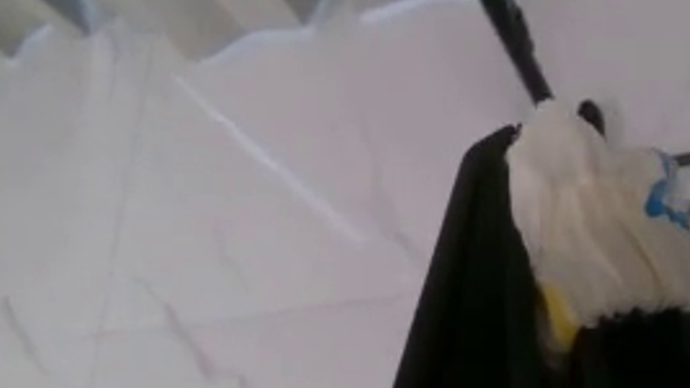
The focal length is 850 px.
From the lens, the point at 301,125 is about 1.55m away.
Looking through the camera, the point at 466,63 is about 1.46m away.
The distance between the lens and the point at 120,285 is 1.57m.
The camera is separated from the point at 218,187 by 1.58m.
